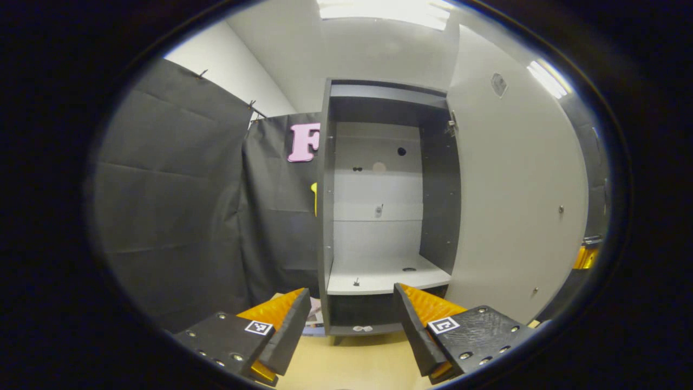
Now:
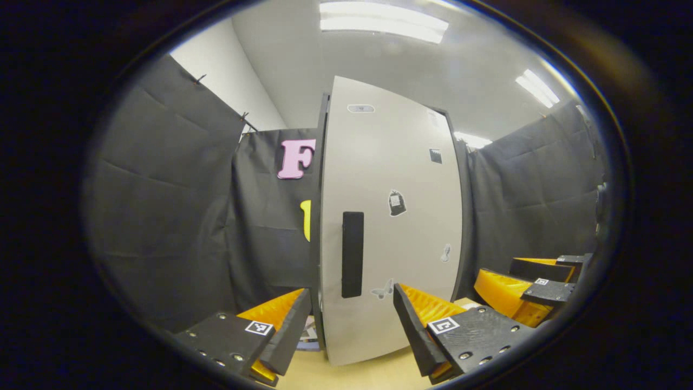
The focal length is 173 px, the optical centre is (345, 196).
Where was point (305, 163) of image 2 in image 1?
[315, 146]
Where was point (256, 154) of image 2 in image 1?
[266, 140]
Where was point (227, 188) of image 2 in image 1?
[238, 174]
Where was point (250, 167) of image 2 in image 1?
[260, 152]
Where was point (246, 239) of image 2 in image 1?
[258, 223]
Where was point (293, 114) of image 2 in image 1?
[301, 98]
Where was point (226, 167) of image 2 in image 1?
[236, 154]
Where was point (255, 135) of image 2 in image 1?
[263, 121]
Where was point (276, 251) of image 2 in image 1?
[289, 234]
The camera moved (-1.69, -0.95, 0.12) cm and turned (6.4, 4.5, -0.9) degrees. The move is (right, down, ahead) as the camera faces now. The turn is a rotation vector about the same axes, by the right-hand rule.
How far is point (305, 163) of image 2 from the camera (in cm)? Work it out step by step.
Match in image 1: (315, 146)
Lens distortion: too large to triangulate
Estimated depth ≈ 120.4 cm
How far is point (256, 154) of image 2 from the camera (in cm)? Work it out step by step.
Match in image 1: (266, 140)
Lens distortion: too large to triangulate
Estimated depth ≈ 119.3 cm
